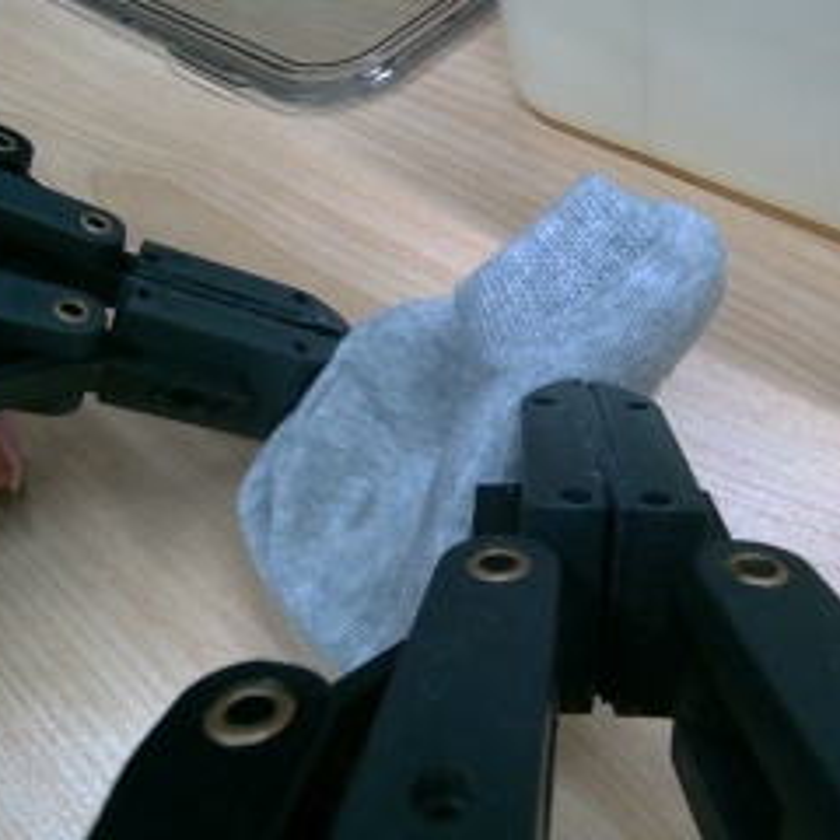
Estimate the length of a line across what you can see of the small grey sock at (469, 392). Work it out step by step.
True size ≈ 7.5 cm
Endpoints: (272, 585), (663, 204)
Size in the image = √((663 − 272)² + (585 − 204)²) = 546 px
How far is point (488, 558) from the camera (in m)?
0.07
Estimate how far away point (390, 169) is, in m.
0.21
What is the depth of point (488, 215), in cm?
19.4
